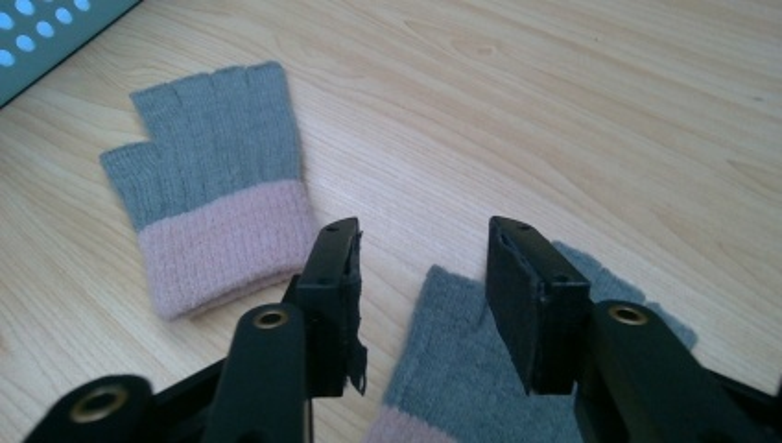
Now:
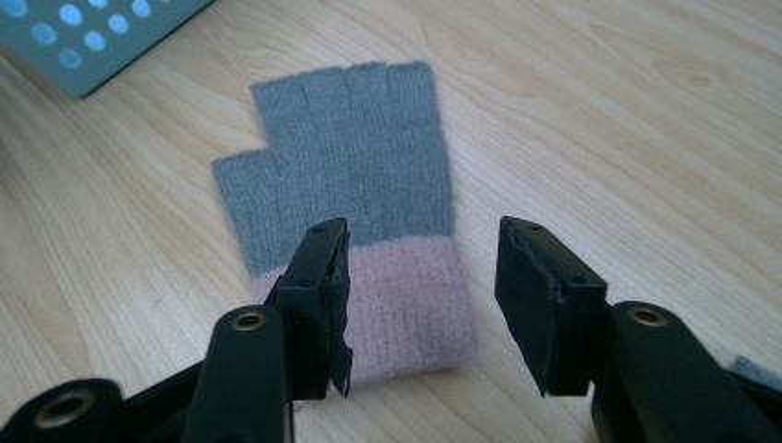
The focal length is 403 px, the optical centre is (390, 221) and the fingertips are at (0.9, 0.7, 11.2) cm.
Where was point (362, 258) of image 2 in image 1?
[226, 203]
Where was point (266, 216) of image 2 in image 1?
[148, 188]
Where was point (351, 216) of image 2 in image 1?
[217, 176]
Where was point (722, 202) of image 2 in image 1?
[501, 130]
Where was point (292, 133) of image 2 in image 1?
[168, 126]
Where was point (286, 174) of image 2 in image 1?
[165, 157]
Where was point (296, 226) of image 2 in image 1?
[174, 192]
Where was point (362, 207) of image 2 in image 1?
[226, 169]
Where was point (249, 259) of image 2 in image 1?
[134, 219]
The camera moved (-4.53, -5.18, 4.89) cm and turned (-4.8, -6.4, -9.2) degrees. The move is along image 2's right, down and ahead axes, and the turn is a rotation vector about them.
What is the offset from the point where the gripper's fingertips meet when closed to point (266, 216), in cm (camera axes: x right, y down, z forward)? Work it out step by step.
Match in image 1: (148, 188)
Lens distortion: small
Corrected for the turn = (148, 188) rotated by (4.8, 6.4, 9.2) degrees = (213, 123)
Shift in y = 123 - 216 = -93 px
Pixels from centre = 123 - 221 = -98 px
Depth = (focal length × move down - pixels from centre × move ahead) / shift = (403 × (-5.18) - (-98) × 4.89) / (-93) = (-2087.54 - (-479.22)) / (-93) = -1608.32 / (-93) = 17.3 cm
Right of the camera = (x - centre x) × depth / focal length = (266 - 390) × 17.3 / 403 = -5.3 cm
Down from the camera = (y - centre y) × depth / focal length = (216 - 221) × 17.3 / 403 = -0.2 cm
Offset = (right, down, depth) - fingertips = (-5.3, -0.2, 17.3) - (0.9, 0.7, 11.2) = (-6.2, -0.9, 6.1) cm
Between the fingers? no
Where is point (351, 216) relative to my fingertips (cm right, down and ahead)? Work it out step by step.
Match in image 1: (217, 176)
Lens distortion: small
Corrected for the turn = (217, 176) rotated by (4.8, 6.4, 9.2) degrees = (277, 121)
Shift in y = 121 - 216 = -95 px
Pixels from centre = 121 - 221 = -100 px
Depth = (focal length × move down - pixels from centre × move ahead) / shift = (403 × (-5.18) - (-100) × 4.89) / (-95) = (-2087.54 - (-489)) / (-95) = -1598.54 / (-95) = 16.8 cm
Right of the camera = (x - centre x) × depth / focal length = (351 - 390) × 16.8 / 403 = -1.6 cm
Down from the camera = (y - centre y) × depth / focal length = (216 - 221) × 16.8 / 403 = -0.2 cm
Offset = (right, down, depth) - fingertips = (-1.6, -0.2, 16.8) - (0.9, 0.7, 11.2) = (-2.5, -0.9, 5.6) cm
Between the fingers? no
